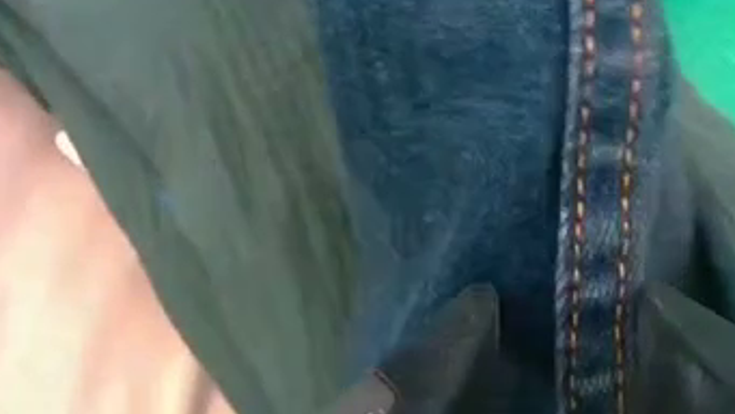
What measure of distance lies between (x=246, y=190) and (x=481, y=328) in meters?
0.126

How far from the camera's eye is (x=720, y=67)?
0.297 metres

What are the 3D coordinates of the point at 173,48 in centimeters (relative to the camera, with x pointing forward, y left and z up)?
(22.5, 5.8, 4.9)

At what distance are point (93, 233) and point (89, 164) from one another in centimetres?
3.2

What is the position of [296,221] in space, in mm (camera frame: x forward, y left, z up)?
(194, 18, -4)

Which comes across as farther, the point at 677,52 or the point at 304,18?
the point at 677,52

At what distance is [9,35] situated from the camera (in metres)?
0.271

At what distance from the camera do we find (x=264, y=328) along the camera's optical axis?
194 mm

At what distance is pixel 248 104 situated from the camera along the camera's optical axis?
0.693 ft

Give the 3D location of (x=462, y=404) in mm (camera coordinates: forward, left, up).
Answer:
(72, -10, -20)

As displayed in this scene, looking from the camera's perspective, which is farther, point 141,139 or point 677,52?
point 677,52

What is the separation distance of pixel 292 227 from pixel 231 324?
3.4cm

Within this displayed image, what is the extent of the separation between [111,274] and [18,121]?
7.8cm

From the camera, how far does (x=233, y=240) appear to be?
7.81 inches

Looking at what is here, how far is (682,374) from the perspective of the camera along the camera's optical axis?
7.7cm

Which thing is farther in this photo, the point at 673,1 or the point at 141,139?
the point at 673,1

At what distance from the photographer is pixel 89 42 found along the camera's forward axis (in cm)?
23.4

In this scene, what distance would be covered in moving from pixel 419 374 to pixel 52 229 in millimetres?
226

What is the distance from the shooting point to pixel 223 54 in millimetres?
221

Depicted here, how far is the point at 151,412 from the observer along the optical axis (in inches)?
9.19

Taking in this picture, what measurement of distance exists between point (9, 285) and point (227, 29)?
117 millimetres
